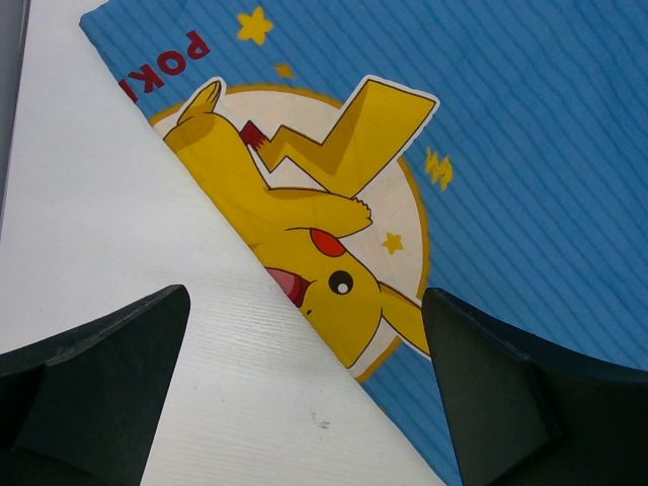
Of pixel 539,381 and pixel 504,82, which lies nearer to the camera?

pixel 539,381

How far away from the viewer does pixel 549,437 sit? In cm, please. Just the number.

6.7

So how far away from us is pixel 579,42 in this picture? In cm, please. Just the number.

29.0

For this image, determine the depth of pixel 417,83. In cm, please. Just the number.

29.7

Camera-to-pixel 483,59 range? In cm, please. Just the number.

29.4

